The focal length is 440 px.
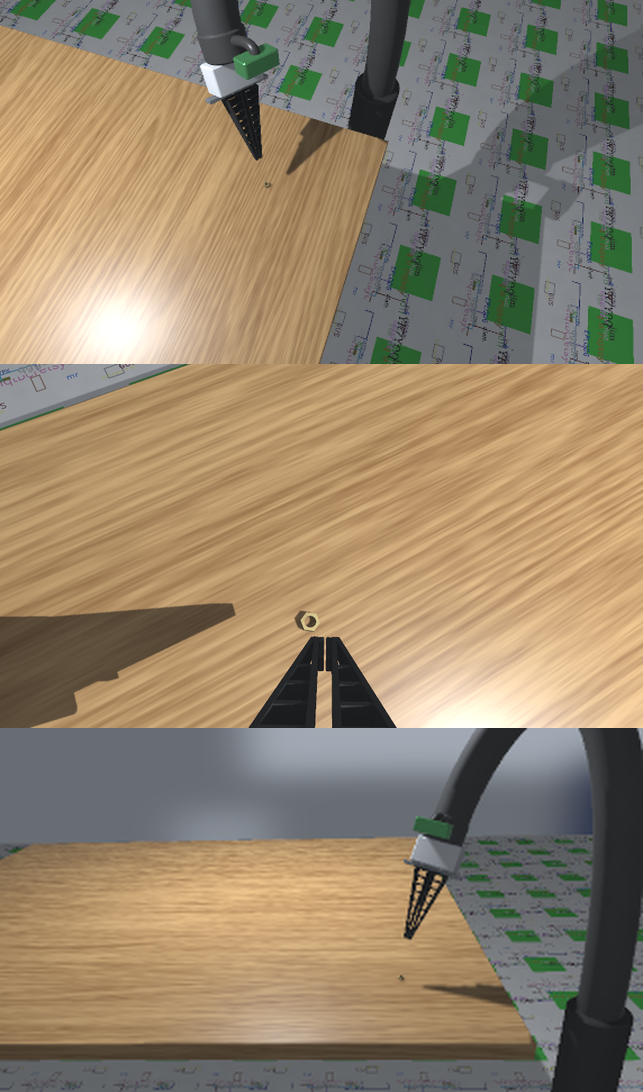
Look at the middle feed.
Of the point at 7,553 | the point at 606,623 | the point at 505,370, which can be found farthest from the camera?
the point at 505,370

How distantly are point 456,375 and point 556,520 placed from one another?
122 millimetres

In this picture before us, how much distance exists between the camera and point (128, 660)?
9.04 inches

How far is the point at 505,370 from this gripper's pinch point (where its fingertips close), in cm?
25.7

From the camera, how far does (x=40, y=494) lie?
0.810 feet

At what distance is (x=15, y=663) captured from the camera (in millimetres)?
222

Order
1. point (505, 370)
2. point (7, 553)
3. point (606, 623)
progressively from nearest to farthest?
point (7, 553) → point (606, 623) → point (505, 370)

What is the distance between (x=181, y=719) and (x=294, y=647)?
0.069 m

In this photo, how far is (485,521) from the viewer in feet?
0.927

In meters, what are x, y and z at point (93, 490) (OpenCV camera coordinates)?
(-0.131, -0.032, 0.252)

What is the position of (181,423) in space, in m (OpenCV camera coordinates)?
(-0.086, -0.076, 0.271)

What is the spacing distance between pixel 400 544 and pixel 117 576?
163 mm

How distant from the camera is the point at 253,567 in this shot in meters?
0.253

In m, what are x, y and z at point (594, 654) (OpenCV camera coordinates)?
(0.167, 0.066, 0.268)

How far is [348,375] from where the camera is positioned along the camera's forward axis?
29.9cm

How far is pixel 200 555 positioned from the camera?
0.250 metres

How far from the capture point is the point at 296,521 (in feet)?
0.867

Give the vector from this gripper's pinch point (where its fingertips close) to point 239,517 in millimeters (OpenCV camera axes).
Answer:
(-50, -56, 83)

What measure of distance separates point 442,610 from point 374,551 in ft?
0.176

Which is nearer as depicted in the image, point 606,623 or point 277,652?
point 277,652

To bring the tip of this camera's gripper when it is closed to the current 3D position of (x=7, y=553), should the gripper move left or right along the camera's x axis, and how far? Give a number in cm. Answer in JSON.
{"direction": "left", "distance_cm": 17.0}

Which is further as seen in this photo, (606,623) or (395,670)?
(606,623)

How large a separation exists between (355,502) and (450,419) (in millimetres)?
94

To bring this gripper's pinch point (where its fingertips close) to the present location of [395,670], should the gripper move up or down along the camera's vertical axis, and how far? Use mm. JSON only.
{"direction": "down", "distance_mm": 31}

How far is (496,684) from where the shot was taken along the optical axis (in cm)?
25.4

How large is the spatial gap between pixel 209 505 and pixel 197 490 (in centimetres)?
1.2
